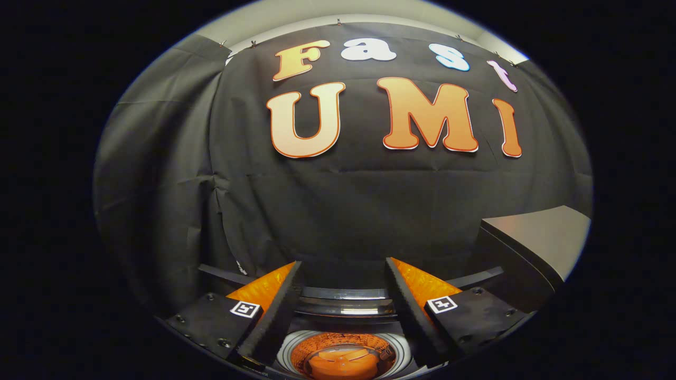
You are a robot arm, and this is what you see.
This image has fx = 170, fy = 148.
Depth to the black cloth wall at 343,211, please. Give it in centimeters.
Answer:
62.7 centimeters
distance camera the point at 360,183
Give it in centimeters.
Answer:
59.6 centimeters
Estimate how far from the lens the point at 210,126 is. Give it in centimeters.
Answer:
55.3 centimeters
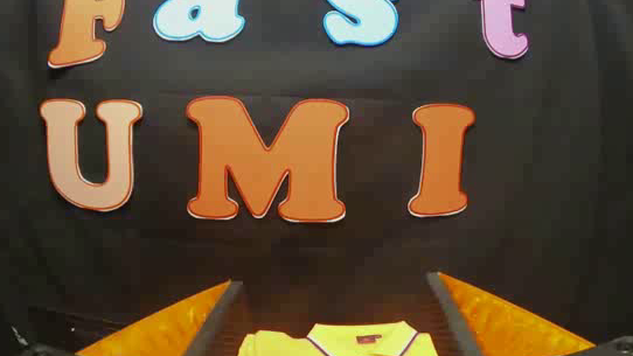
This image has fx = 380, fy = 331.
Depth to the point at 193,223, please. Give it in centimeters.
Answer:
89.6 centimeters
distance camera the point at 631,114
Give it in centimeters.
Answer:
80.2 centimeters
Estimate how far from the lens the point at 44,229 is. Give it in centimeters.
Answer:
88.5 centimeters
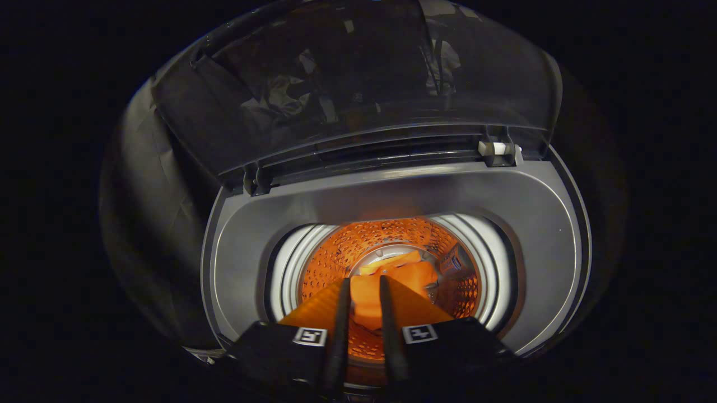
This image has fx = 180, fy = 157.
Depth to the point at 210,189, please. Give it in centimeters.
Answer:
48.5 centimeters
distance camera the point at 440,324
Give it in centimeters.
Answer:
6.0 centimeters
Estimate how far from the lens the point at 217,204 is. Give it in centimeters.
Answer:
16.6 centimeters
